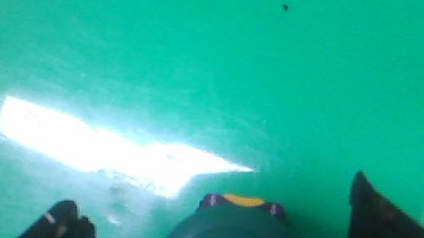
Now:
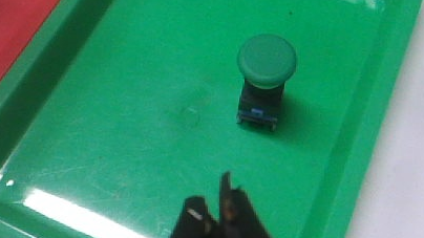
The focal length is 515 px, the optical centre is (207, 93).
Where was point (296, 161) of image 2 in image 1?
out of view
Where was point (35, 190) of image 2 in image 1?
out of view
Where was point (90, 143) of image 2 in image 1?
out of view
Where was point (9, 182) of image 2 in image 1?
out of view
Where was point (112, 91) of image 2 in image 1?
out of view
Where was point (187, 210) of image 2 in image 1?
on the gripper
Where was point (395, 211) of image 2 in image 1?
out of view
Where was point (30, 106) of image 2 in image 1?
out of view
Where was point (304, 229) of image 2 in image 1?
out of view
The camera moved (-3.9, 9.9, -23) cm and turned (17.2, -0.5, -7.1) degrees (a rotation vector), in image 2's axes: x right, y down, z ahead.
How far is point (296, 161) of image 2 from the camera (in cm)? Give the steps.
Match in image 1: out of view, so can't triangulate
Estimated depth ≈ 37.4 cm
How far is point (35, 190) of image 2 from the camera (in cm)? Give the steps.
Match in image 1: out of view, so can't triangulate
Estimated depth ≈ 36.5 cm
